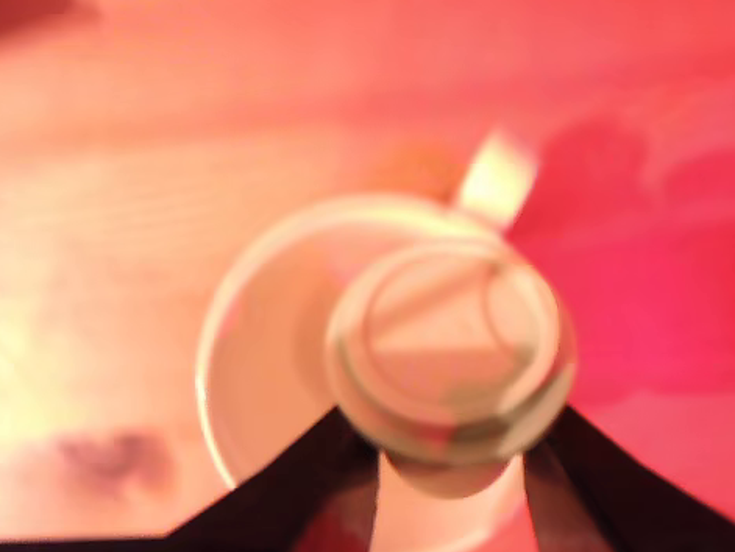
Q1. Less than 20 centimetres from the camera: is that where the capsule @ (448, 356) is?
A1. Yes

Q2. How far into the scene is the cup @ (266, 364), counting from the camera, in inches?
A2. ~6.5 inches

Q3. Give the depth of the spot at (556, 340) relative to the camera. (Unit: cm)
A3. ~9.0 centimetres

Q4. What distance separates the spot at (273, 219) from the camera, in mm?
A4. ~231 millimetres

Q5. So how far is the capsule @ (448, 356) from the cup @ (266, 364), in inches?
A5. ~3.2 inches

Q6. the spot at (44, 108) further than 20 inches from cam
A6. No

